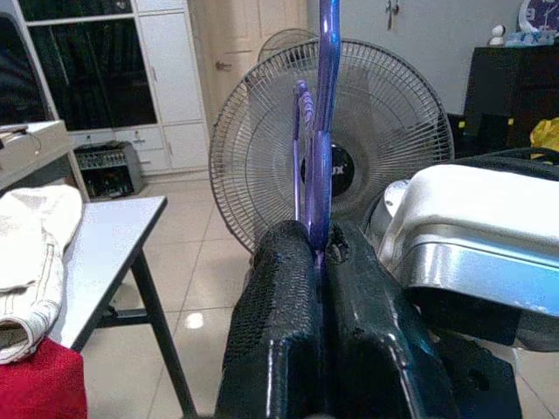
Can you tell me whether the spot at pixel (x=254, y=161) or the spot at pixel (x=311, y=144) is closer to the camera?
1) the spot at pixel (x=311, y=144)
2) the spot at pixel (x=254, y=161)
1)
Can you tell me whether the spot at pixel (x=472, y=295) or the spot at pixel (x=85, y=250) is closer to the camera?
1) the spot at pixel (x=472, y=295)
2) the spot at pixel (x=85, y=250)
1)
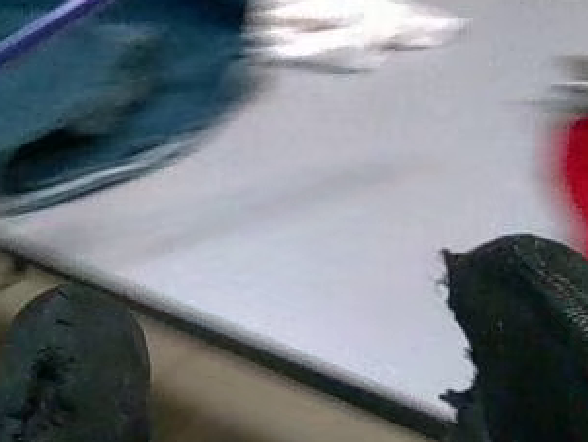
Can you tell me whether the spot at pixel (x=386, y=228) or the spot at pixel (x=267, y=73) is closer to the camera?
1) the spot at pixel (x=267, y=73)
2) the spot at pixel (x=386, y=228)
2)
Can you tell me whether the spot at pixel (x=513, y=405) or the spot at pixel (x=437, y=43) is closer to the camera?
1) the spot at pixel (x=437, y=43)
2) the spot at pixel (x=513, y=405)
2)
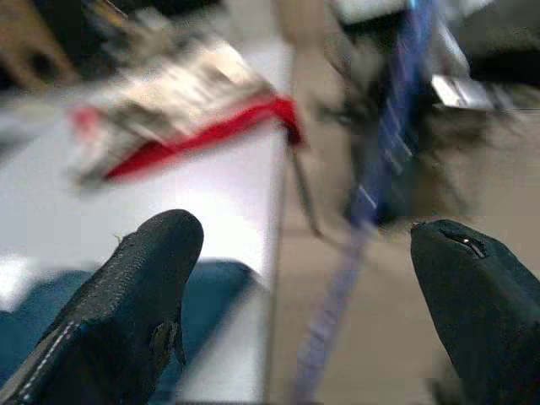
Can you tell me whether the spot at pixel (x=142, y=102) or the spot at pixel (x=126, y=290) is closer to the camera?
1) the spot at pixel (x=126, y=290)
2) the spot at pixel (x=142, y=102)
1)
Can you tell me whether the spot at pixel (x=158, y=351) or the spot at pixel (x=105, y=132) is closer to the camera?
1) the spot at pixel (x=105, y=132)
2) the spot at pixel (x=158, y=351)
2)
